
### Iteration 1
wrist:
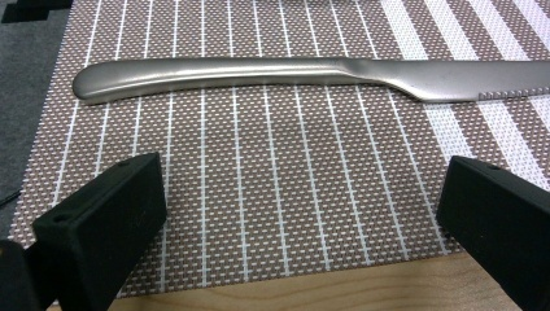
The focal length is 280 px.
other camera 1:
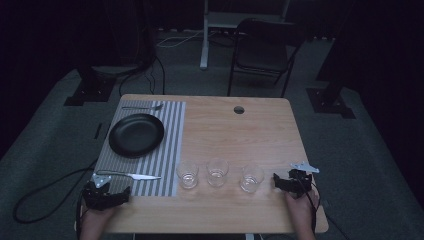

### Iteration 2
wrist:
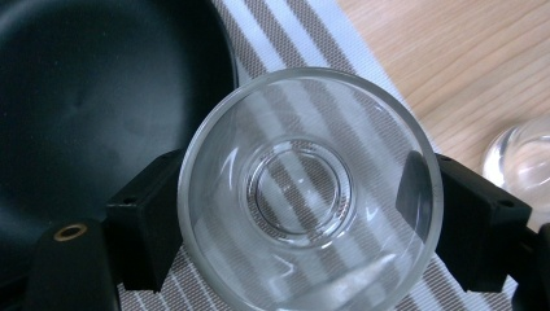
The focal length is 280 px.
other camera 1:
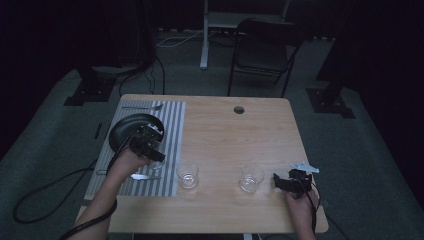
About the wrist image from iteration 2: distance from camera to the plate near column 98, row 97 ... 18cm.
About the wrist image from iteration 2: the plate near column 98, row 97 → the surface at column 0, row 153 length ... 7cm.
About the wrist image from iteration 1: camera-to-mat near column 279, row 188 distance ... 10cm.
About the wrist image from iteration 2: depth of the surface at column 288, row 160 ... 16cm.
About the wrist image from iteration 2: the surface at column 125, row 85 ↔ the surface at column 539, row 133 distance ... 25cm.
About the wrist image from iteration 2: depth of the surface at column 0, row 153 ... 18cm.
